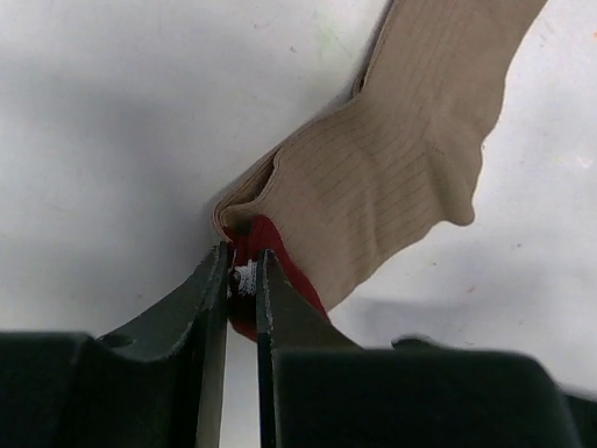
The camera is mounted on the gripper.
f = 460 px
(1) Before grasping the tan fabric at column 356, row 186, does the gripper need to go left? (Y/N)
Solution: N
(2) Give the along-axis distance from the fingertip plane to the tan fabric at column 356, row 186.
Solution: 47 mm
